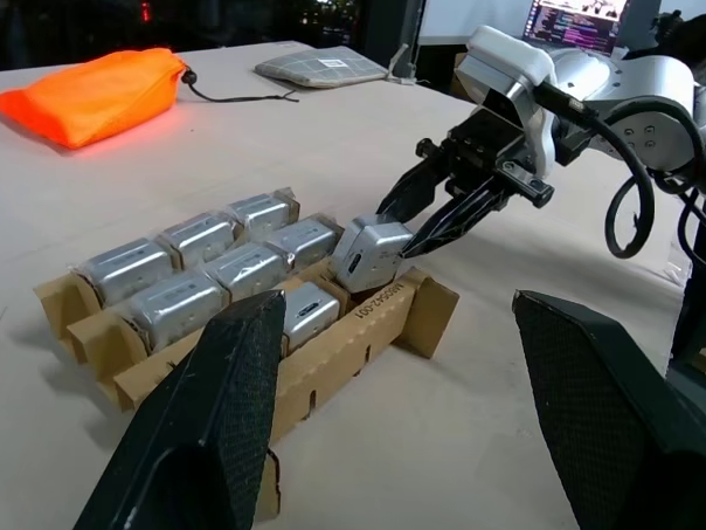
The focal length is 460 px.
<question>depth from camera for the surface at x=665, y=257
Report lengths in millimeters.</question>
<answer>I'd estimate 444 mm.</answer>
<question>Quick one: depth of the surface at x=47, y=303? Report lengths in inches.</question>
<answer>Somewhere near 9.3 in.</answer>
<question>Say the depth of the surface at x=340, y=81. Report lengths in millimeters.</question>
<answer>732 mm or so.</answer>
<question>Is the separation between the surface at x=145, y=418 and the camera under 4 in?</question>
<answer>Yes</answer>
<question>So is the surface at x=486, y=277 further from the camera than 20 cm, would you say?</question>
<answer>Yes</answer>
